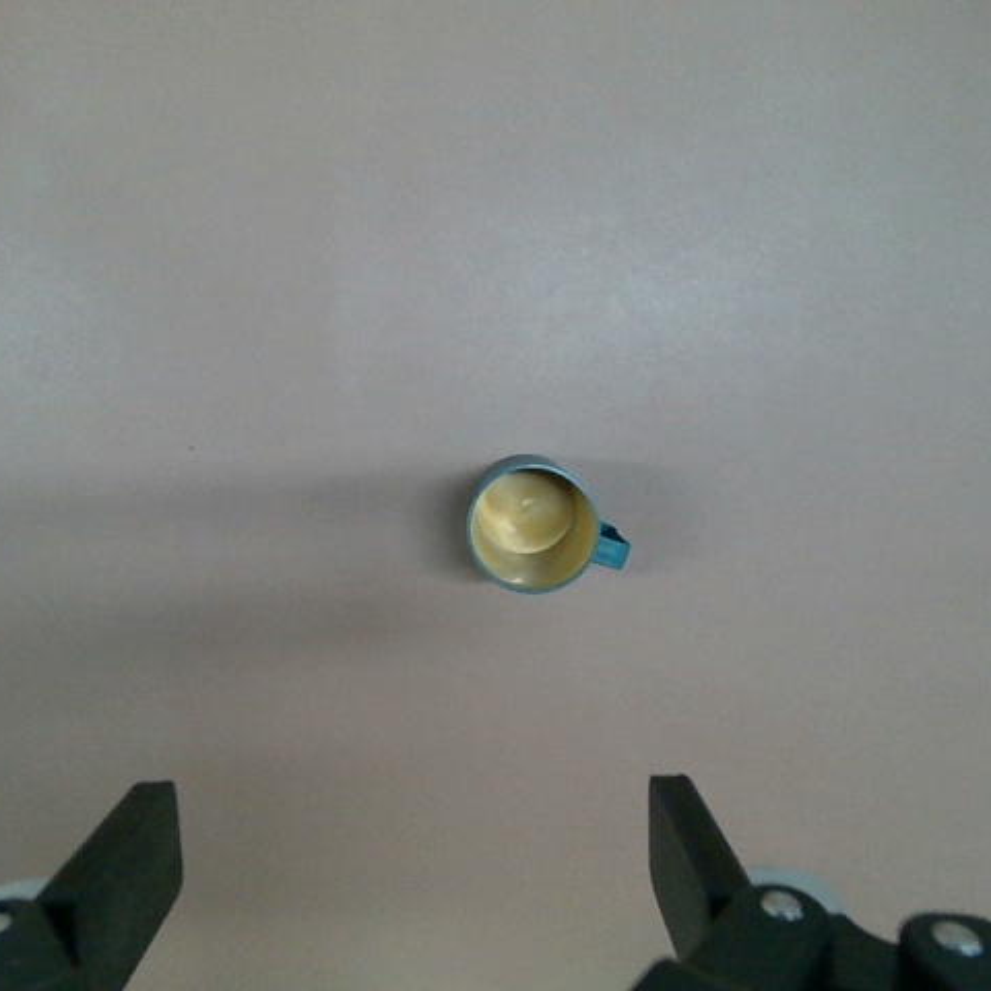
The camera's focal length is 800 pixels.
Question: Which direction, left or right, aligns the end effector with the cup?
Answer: Right.

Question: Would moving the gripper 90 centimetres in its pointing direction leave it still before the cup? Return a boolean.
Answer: False

